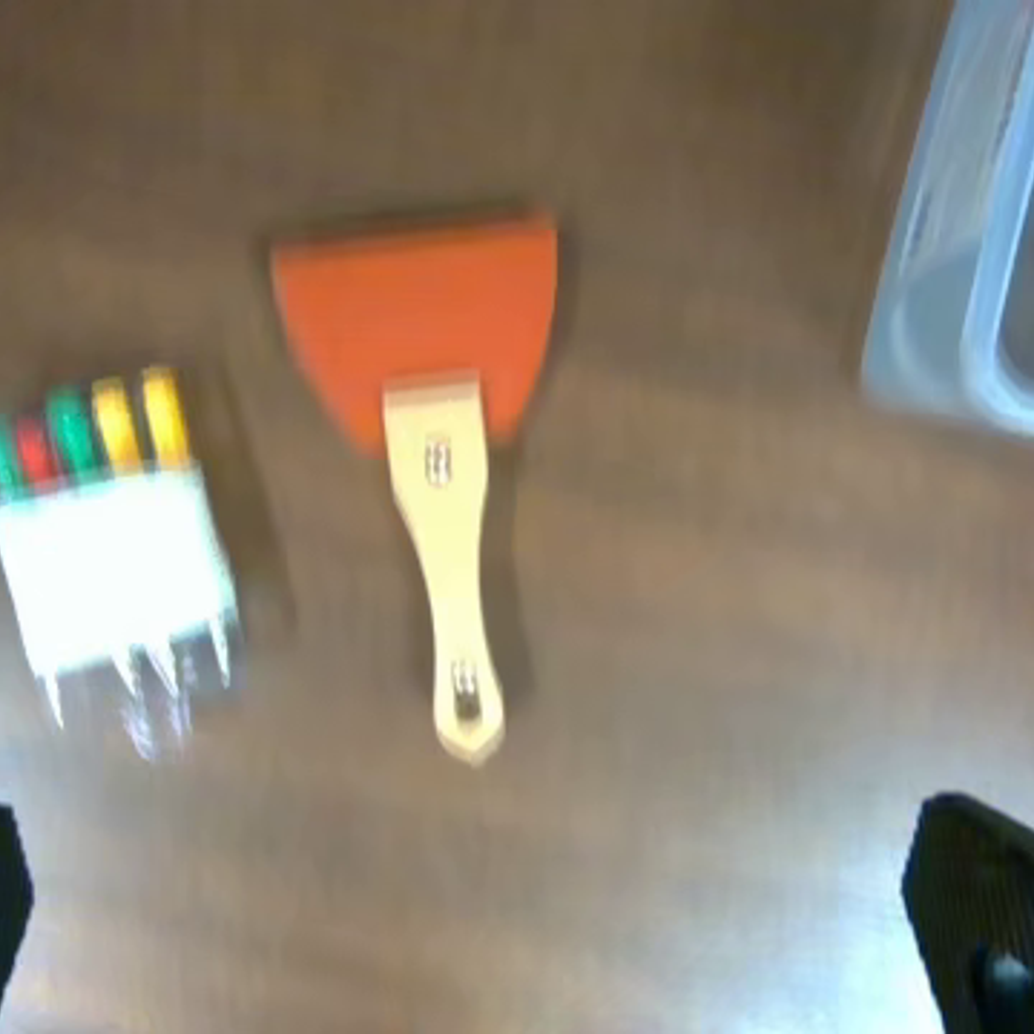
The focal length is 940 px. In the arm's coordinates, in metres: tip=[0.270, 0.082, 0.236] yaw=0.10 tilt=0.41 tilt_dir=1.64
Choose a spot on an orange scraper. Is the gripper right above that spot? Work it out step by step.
Orange scraper: at (417, 311)
Spot straight below the gripper: (462, 586)
Gap right in the image ≈ -0.017 m
Gap up in the image ≈ 0.095 m
Image right, in the arm's axes = (cos(yaw), sin(yaw)) = (cos(0.10), sin(0.10)) = (0.995, 0.100)
Image up, in the arm's axes = (-sin(yaw), cos(yaw)) = (-0.100, 0.995)
Move = gap right * image right + gap up * image up = -0.017 * (0.995, 0.100) + 0.095 * (-0.100, 0.995) = (-0.026, 0.093) m
Target = tip + move = (0.270, 0.082) + (-0.026, 0.093) = (0.244, 0.175) m
Distance to move = sqrt((-0.026)^2 + 0.093^2) = 0.097 m
Lined up (within 0.02 m)? 0.097 >= 0.02, so no
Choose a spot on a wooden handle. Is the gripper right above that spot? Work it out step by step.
Wooden handle: at (429, 415)
Spot straight below the gripper: (462, 586)
Gap right in the image ≈ -0.012 m
Gap up in the image ≈ 0.060 m
Image right, in the arm's axes = (cos(yaw), sin(yaw)) = (cos(0.10), sin(0.10)) = (0.995, 0.100)
Image up, in the arm's axes = (-sin(yaw), cos(yaw)) = (-0.100, 0.995)
Move = gap right * image right + gap up * image up = -0.012 * (0.995, 0.100) + 0.060 * (-0.100, 0.995) = (-0.018, 0.058) m
Target = tip + move = (0.270, 0.082) + (-0.018, 0.058) = (0.252, 0.140) m
Distance to move = sqrt((-0.018)^2 + 0.058^2) = 0.061 m
Lined up (within 0.02 m)? 0.061 >= 0.02, so no
